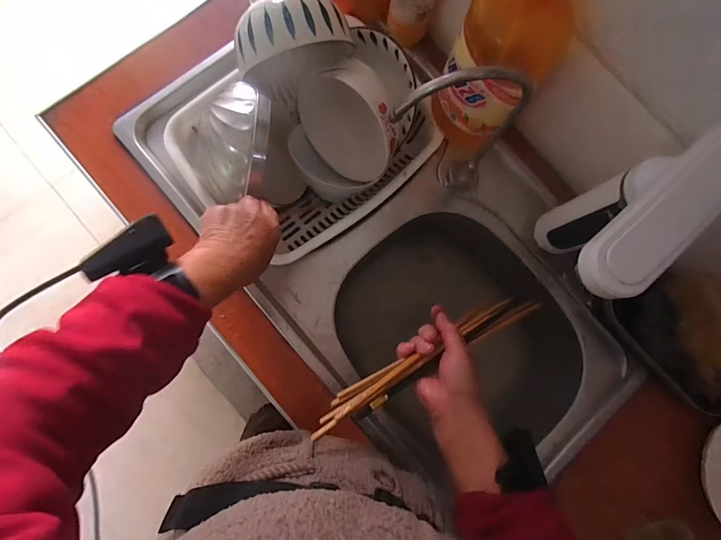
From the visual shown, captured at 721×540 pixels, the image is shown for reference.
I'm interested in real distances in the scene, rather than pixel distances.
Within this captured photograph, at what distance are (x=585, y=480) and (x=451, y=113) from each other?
52.9 centimetres

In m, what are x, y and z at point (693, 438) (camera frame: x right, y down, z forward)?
(0.421, 0.213, 0.470)

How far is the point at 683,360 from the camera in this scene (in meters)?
0.460

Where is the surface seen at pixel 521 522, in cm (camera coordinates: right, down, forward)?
(12.9, 20.2, 29.8)

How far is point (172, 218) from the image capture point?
48.0cm

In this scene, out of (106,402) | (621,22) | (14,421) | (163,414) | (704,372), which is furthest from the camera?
(163,414)

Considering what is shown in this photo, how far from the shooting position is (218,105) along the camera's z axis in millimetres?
434

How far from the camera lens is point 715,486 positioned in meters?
0.455

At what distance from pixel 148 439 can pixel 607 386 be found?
117.9cm

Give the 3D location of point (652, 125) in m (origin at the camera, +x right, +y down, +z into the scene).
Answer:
(0.299, -0.149, 0.382)

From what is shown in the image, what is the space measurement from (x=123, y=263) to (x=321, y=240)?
0.245 m

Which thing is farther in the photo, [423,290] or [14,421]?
[423,290]

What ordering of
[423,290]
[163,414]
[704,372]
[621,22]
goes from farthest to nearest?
[163,414]
[423,290]
[704,372]
[621,22]

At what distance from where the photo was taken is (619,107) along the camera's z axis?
400 millimetres

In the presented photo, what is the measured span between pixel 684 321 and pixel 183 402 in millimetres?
1206

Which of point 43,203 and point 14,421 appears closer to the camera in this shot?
point 14,421

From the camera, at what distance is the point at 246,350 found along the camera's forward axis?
1.550 ft

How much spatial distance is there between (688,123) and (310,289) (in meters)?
0.438

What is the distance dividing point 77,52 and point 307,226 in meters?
1.327

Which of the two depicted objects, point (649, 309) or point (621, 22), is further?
point (649, 309)

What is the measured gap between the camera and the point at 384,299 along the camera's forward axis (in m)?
0.636

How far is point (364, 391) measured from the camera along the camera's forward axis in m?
0.386

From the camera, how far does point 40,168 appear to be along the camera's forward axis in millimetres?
1211
